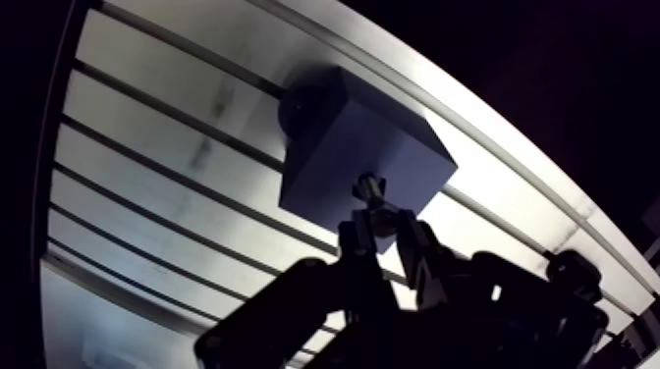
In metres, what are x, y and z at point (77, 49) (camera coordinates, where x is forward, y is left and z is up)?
(0.225, 0.177, 0.103)

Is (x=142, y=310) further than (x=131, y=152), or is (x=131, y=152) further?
(x=142, y=310)

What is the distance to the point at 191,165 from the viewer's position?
0.28 metres

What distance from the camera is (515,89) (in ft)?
0.81

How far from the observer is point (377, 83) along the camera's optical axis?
246 mm

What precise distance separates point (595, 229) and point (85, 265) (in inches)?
21.76

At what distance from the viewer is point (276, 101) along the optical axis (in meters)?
0.25

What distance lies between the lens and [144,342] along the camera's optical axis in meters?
0.39

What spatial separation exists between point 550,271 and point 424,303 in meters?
0.30

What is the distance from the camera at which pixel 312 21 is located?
0.732ft

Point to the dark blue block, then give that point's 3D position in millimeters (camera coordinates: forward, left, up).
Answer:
[334, 147], at (194, -10, 21)

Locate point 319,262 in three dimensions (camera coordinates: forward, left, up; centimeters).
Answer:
(13.2, -0.1, -2.6)

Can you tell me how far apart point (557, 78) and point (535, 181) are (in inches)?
3.79

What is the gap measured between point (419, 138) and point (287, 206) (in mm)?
83

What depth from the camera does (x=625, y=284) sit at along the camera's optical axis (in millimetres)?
373

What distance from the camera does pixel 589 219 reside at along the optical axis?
311 millimetres

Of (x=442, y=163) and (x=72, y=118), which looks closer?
(x=442, y=163)

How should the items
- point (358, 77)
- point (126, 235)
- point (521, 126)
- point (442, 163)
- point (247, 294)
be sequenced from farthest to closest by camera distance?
point (247, 294) → point (126, 235) → point (521, 126) → point (358, 77) → point (442, 163)
